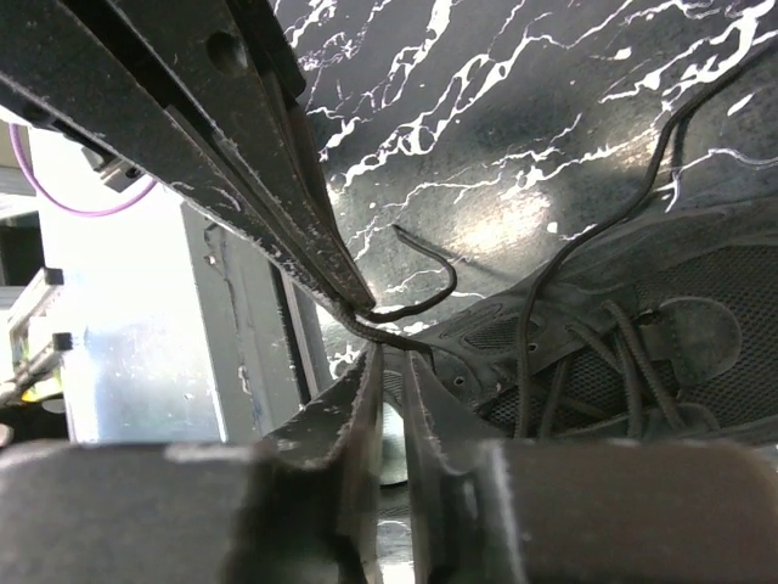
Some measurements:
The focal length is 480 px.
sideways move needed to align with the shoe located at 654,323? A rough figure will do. Approximately 4 in to the right.
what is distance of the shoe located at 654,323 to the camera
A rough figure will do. The shoe located at 654,323 sits about 7 in away.
